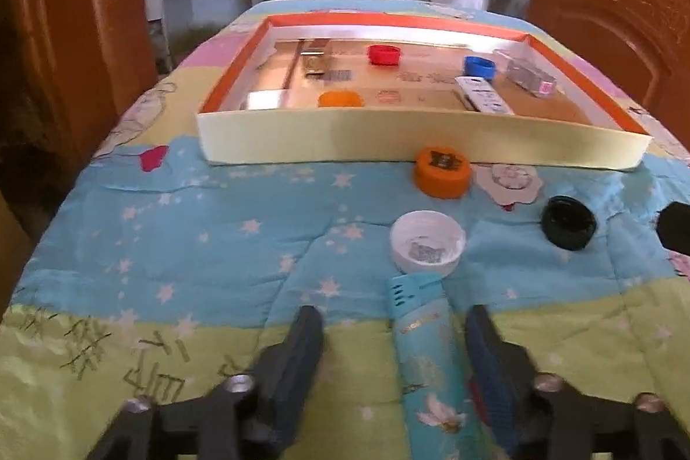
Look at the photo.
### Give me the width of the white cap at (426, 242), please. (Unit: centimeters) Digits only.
3.1

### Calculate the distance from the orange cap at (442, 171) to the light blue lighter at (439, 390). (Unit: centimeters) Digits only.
11.1

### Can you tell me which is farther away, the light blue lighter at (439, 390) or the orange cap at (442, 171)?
orange cap

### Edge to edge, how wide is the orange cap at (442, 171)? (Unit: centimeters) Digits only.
3.1

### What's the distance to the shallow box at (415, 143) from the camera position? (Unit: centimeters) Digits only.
19.3

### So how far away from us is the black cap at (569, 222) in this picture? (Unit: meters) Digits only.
0.169

